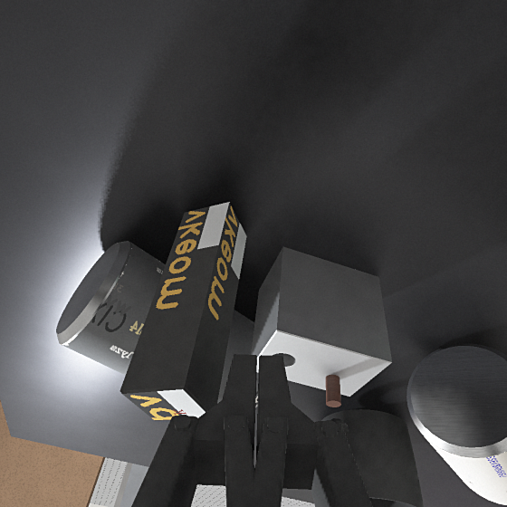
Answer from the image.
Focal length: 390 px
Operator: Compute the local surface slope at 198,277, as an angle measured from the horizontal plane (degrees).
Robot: 90
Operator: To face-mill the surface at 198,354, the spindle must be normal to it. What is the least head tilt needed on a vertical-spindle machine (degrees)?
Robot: 90
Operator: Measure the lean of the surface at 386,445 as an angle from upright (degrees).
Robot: 2
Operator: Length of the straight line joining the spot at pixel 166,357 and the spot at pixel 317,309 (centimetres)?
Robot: 9
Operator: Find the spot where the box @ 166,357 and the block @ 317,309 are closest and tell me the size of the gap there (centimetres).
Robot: 2
